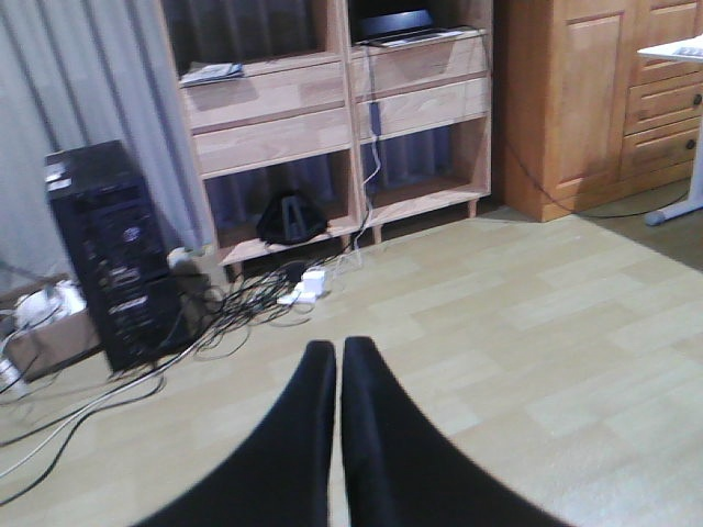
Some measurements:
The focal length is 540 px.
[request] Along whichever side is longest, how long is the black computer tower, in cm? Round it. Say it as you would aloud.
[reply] Seventy-four centimetres
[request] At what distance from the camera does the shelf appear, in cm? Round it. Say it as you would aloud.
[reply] One hundred ninety centimetres
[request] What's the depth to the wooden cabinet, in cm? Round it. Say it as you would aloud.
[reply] Two hundred seven centimetres
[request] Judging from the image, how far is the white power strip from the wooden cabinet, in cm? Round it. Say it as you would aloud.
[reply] One hundred twenty-two centimetres
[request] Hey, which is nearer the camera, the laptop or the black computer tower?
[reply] The black computer tower
